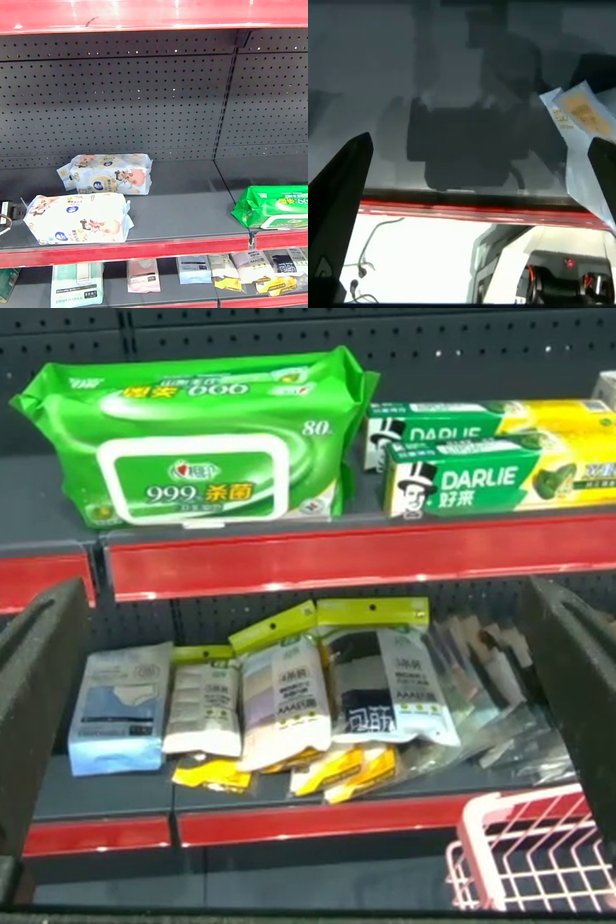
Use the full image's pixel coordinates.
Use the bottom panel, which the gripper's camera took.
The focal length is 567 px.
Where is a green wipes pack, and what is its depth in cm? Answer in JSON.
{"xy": [199, 435], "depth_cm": 33.1}
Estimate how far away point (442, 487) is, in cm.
38.6
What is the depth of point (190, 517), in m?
0.38
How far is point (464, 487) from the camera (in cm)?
38.8
